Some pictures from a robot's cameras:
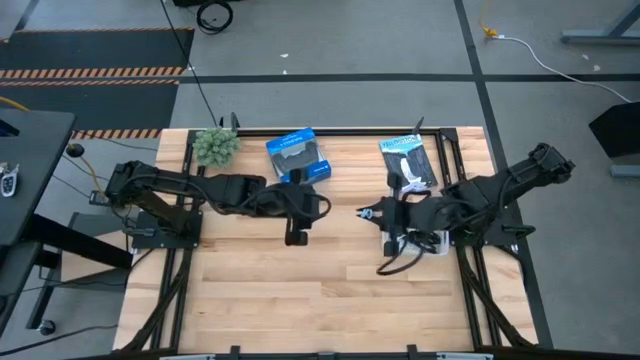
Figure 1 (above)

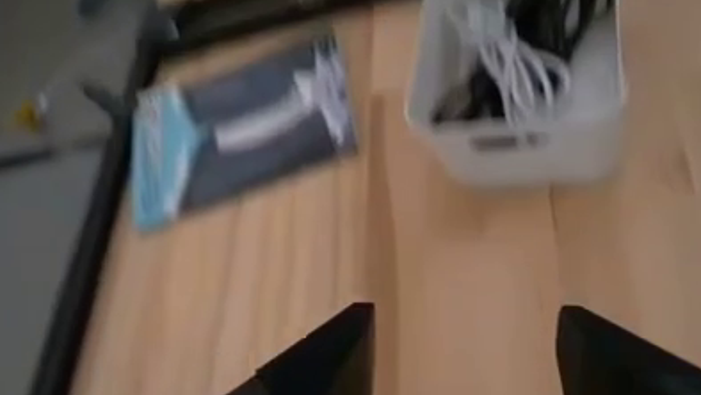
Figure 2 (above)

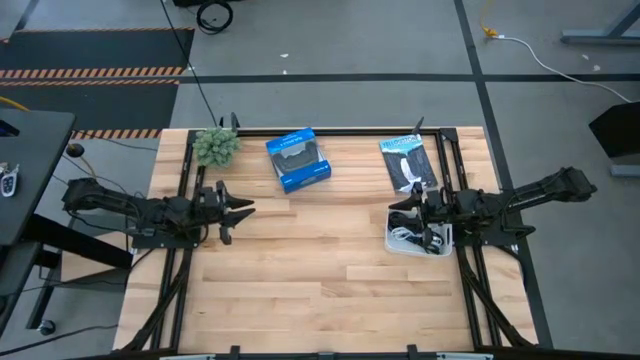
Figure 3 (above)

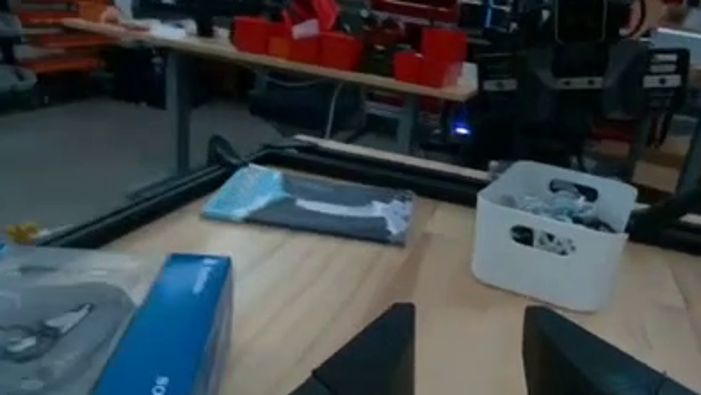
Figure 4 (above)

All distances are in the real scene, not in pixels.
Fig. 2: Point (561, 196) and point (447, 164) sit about 8.4 cm from each other.
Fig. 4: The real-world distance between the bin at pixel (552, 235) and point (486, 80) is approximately 16.0 cm.
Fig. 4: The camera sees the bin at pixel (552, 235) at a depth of 48.3 cm.
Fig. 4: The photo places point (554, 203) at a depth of 61.2 cm.
